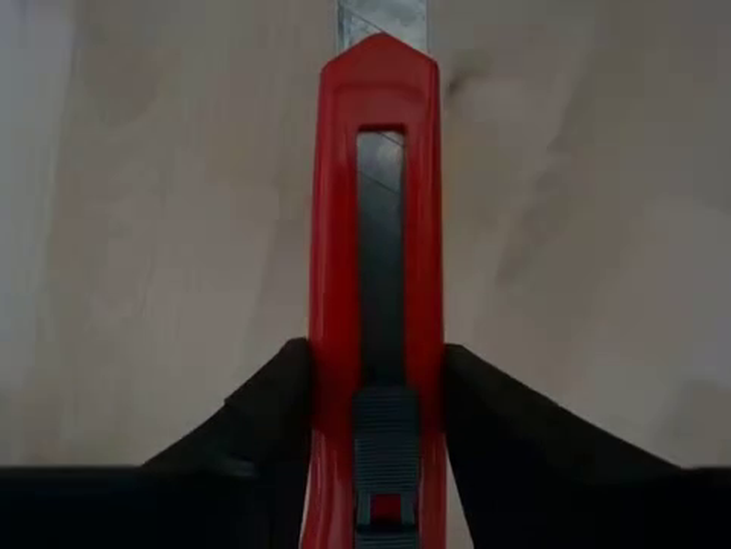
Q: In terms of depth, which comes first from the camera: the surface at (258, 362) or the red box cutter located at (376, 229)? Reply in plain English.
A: Weighing the surface at (258, 362) against the red box cutter located at (376, 229) for camera distance, the nearer is the red box cutter located at (376, 229).
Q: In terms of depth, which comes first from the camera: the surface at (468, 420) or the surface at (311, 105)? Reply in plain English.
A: Weighing the surface at (468, 420) against the surface at (311, 105) for camera distance, the nearer is the surface at (468, 420).
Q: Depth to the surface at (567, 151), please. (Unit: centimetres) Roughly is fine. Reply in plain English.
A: The surface at (567, 151) is at a depth of 18 cm.
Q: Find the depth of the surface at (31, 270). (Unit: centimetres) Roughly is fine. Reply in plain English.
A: Seen from the camera, the surface at (31, 270) lies at a depth of 18 cm.
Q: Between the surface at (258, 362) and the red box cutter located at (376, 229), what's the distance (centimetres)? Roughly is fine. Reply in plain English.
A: Between the surface at (258, 362) and the red box cutter located at (376, 229), the distance is 11 cm.
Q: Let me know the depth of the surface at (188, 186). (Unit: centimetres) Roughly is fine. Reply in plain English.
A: Along the camera's viewing axis, the surface at (188, 186) is 18 cm out.
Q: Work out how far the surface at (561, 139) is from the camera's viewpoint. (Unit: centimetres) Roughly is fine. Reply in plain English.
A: The distance from the camera to the surface at (561, 139) is 18 cm.
